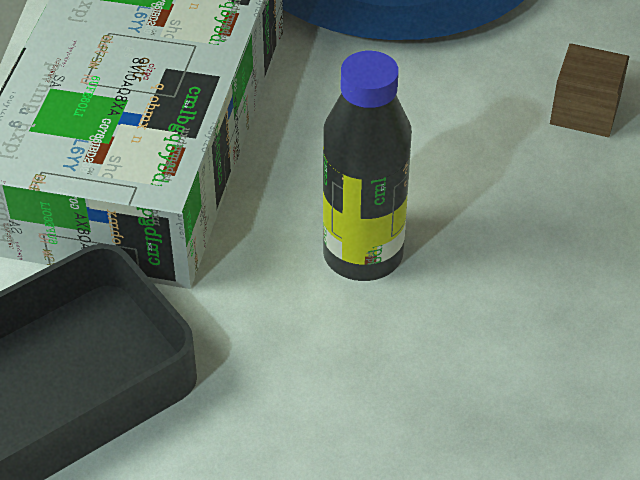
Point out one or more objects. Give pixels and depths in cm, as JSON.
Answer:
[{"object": "bottle", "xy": [366, 170], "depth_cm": 75.4}]

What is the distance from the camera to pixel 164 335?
79.0cm

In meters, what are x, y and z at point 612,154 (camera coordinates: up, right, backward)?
(0.054, 0.185, -0.892)

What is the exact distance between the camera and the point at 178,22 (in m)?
0.88

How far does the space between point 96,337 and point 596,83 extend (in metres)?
0.35

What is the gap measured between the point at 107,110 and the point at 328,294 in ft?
0.55

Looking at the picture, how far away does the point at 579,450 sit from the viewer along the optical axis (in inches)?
29.35

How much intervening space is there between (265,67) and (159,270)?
18.5 centimetres

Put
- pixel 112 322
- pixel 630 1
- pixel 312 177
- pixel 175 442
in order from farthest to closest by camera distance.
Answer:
pixel 630 1
pixel 312 177
pixel 112 322
pixel 175 442

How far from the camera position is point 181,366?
747 mm

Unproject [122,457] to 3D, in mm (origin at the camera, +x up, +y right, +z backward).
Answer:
(-115, -104, -742)

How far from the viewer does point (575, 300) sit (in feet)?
2.67

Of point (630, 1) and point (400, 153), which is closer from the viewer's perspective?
point (400, 153)

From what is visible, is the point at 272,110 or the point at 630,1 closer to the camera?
the point at 272,110

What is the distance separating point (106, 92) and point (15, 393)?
0.19 m

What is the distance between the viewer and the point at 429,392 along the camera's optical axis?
770 millimetres

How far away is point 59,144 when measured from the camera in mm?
804

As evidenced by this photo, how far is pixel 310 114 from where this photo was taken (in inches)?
36.08
